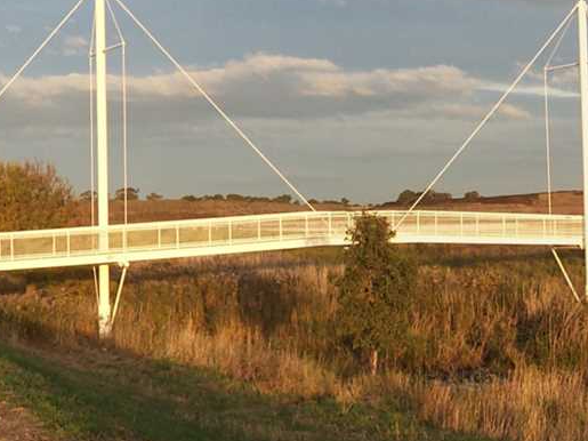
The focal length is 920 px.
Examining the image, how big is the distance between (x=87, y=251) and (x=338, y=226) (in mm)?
8646

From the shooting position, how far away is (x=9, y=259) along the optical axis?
95.4ft

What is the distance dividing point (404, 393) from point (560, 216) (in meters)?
20.1

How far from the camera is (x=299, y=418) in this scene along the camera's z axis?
1798 centimetres

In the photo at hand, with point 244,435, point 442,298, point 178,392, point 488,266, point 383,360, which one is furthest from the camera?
point 488,266

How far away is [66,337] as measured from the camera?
2842cm

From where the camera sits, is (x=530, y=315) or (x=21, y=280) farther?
(x=21, y=280)

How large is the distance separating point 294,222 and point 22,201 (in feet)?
43.3

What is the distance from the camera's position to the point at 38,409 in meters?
13.4

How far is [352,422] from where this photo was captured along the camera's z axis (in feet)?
58.1

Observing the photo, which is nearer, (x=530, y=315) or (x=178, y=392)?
(x=178, y=392)

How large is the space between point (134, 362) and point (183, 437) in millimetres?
10406

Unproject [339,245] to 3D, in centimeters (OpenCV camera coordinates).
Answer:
(163, 88, 3289)

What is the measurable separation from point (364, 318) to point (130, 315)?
1034cm

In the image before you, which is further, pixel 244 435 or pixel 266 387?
pixel 266 387

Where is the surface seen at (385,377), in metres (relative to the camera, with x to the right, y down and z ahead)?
(2.24, 3.84, 22.61)

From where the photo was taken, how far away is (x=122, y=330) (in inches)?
1180

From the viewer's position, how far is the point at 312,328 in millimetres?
31302

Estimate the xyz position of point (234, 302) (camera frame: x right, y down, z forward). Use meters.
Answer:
(-2.31, 3.19, 36.17)

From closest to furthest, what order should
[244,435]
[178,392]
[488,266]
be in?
[244,435]
[178,392]
[488,266]

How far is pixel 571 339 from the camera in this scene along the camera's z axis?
92.6 ft

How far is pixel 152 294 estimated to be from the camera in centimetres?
3778

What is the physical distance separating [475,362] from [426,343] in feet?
5.28
